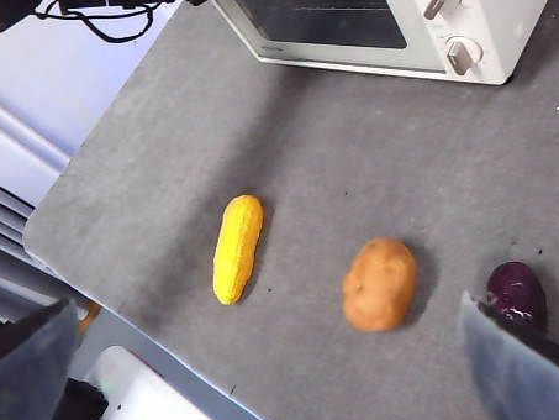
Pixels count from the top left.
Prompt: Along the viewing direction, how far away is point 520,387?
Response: 0.11 m

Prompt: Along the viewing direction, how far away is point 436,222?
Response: 0.56 m

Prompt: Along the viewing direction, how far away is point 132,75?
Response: 1.00 m

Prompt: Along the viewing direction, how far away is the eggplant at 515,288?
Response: 0.45 m

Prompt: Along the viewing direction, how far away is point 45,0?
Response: 0.52 m

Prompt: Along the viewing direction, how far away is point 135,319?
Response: 0.71 m

